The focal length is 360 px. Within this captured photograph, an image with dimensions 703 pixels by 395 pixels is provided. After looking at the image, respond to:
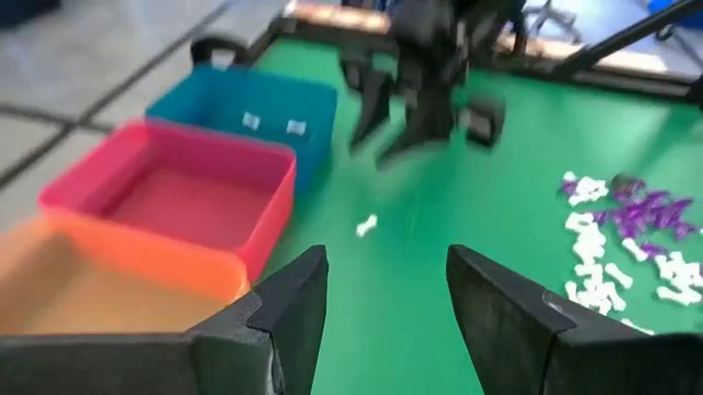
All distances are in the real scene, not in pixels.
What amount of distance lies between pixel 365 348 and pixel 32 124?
2.019m

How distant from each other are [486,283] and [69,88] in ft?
7.802

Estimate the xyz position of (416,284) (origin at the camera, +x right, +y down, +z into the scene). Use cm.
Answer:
(5.9, 7.8, 33.5)

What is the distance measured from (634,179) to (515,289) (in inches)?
18.71

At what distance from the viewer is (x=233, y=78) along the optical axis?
0.443 m

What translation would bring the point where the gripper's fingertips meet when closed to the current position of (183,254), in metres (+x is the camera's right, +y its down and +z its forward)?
(-0.137, 0.020, 0.155)

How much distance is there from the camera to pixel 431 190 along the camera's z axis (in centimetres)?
41.7

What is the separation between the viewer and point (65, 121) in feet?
5.350

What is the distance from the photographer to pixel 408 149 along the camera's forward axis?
340 millimetres

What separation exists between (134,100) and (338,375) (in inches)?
78.25

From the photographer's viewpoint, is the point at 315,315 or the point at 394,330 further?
the point at 394,330

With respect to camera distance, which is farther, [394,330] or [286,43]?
[286,43]

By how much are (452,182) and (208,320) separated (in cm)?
39.4

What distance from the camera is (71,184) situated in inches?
11.98

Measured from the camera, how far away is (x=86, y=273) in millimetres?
306

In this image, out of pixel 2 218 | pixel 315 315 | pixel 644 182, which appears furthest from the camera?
pixel 2 218

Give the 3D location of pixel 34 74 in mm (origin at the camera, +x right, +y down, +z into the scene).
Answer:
(-1733, -692, 1909)

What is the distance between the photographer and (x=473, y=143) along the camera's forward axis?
1.223 ft

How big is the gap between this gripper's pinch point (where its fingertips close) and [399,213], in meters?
0.283

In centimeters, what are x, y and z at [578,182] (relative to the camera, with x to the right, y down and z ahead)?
(27.4, -2.3, 43.2)

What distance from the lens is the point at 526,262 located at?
35.7cm

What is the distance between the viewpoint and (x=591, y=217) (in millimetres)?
397

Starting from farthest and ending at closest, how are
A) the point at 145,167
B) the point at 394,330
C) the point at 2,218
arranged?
1. the point at 2,218
2. the point at 145,167
3. the point at 394,330

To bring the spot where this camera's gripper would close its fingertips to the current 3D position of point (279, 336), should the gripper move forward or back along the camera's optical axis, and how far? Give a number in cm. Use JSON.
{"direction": "back", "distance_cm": 4.8}

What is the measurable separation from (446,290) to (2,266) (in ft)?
1.150

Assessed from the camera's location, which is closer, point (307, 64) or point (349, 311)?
point (349, 311)

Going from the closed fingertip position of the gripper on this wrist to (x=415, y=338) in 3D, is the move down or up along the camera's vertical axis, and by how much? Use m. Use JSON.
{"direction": "down", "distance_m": 0.097}
